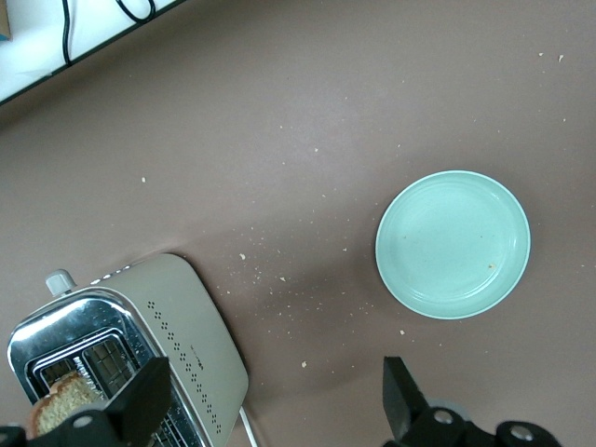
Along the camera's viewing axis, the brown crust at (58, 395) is 0.35 m out.
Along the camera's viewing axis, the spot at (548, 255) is 0.48 m out.
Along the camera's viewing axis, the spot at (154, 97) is 0.49 m out.
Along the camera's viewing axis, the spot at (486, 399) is 0.52 m out.
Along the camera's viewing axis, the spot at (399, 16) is 0.45 m out.
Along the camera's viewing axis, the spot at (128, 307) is 0.35 m out.
